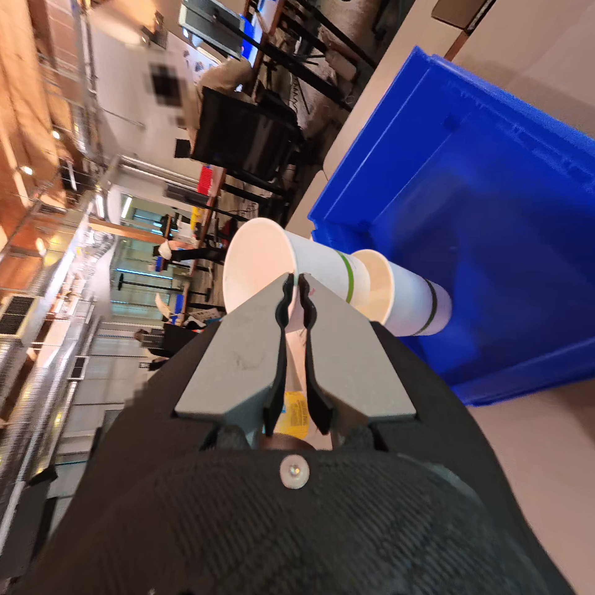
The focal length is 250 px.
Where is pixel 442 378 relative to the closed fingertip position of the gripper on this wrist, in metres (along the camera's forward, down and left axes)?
(0.115, 0.101, -0.156)

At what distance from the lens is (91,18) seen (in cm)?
446.2

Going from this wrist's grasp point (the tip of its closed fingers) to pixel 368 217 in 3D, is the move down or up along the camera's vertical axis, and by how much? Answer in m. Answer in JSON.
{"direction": "up", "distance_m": 0.110}

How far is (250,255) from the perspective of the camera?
16.9cm

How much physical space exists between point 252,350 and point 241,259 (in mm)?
104

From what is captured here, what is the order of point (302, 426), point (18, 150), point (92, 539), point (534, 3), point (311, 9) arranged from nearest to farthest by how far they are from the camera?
point (92, 539) < point (534, 3) < point (302, 426) < point (311, 9) < point (18, 150)

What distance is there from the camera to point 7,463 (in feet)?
12.449

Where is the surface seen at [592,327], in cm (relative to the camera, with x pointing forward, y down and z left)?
(18.1, 2.2, -21.4)

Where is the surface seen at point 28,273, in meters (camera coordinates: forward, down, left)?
(4.279, -0.417, 4.619)

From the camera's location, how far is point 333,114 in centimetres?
212.9

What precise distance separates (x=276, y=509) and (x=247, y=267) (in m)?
0.143

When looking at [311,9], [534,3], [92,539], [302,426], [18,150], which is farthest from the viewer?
[18,150]

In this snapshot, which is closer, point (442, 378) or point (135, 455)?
point (135, 455)

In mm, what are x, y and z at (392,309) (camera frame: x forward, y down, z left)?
(204, 10, -78)

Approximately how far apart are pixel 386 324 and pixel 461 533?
176mm

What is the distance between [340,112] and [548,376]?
2.430m

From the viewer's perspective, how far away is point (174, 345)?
201.8 cm

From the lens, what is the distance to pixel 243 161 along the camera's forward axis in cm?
189.8

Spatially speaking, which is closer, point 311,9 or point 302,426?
point 302,426

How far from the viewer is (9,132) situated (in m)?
3.750

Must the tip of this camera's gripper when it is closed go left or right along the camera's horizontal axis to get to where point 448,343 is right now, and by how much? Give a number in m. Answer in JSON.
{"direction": "right", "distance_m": 0.163}

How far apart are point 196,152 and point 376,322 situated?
79.68 inches

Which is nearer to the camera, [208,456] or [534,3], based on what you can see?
[208,456]

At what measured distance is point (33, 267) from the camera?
4382 millimetres

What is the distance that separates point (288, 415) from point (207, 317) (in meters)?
4.113

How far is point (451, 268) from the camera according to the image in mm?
278

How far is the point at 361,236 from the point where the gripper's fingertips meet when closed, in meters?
0.281
